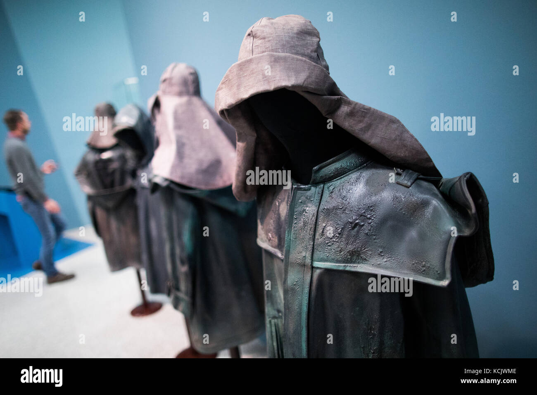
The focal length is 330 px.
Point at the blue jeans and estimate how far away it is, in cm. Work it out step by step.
Location: (46, 230)
Edge pixels: (37, 202), (55, 274)
Size in the image = √((55 - 37)² + (274 - 202)²) = 74 px
True size ≈ 76.0 cm
Depth = focal length · true size / size in the image = 330 · 76.0 / 74 = 338.9 cm
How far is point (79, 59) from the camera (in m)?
2.218
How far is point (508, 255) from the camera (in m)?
1.647
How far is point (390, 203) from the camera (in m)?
1.256
